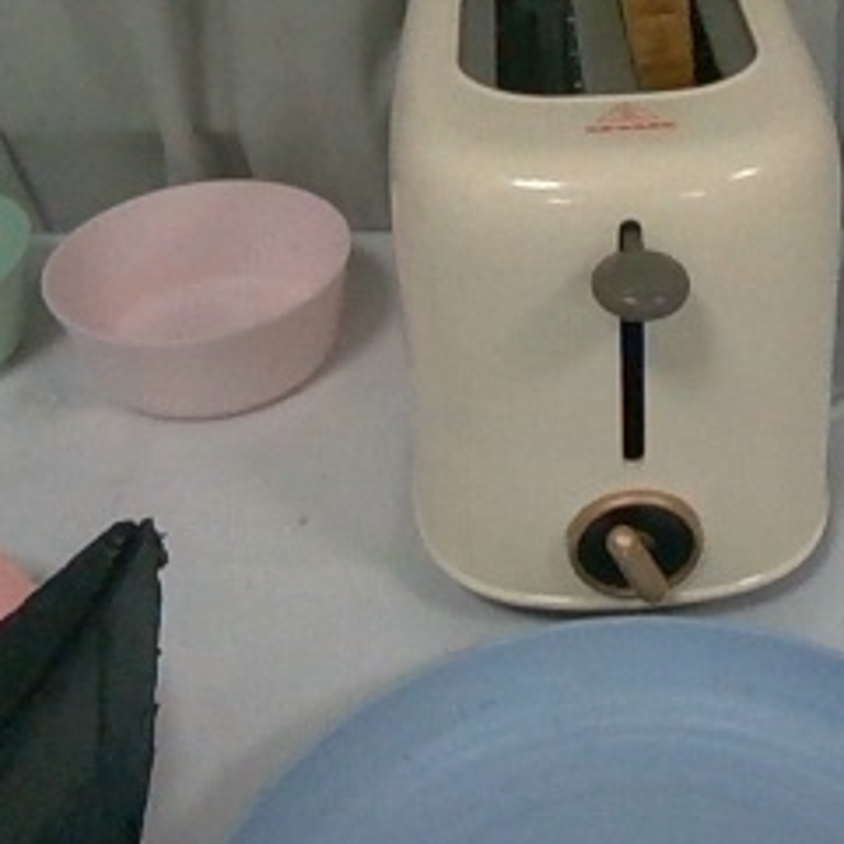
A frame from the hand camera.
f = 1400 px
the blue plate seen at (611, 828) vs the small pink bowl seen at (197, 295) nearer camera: The blue plate.
